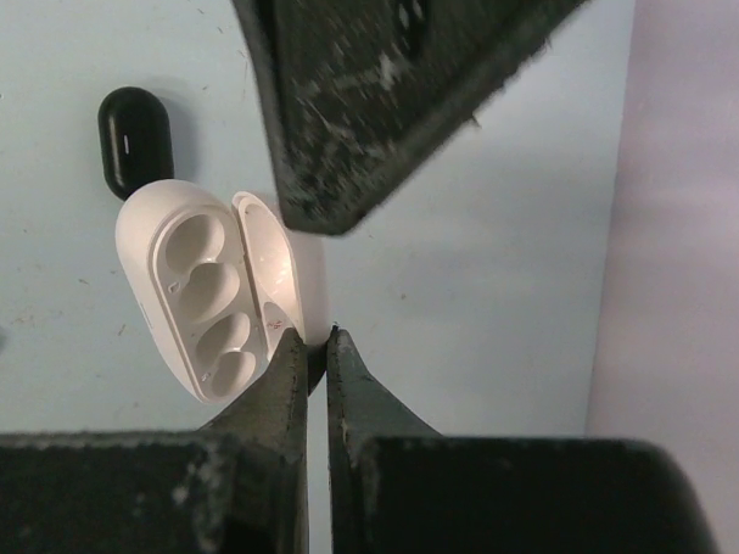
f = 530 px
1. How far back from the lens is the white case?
4.7 in.
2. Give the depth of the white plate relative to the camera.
I can't find the white plate in this picture.
